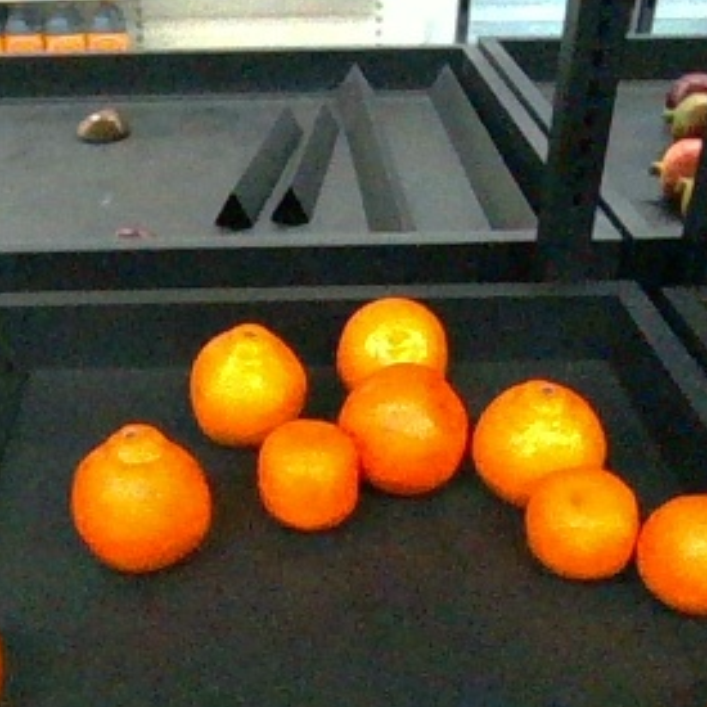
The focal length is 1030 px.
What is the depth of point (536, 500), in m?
0.701
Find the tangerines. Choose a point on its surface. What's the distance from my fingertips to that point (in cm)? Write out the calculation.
Where the fingertips would meet: pixel (324, 579), depth ≈ 10.0 cm
Tangerines: pixel (307, 456), depth ≈ 72.9 cm
Ahead = object depth - fingertip depth = 72.9 - 10.0 = 62.9 cm
Right of the fingertips ≈ 3.7 cm
Down from the fingertips ≈ 5.3 cm
Total distance = sqrt(ahead^2 + right^2 + down^2) = sqrt(62.9^2 + 3.7^2 + 5.3^2) = 63.2 cm
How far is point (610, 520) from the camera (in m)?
0.666
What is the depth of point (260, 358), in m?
0.814
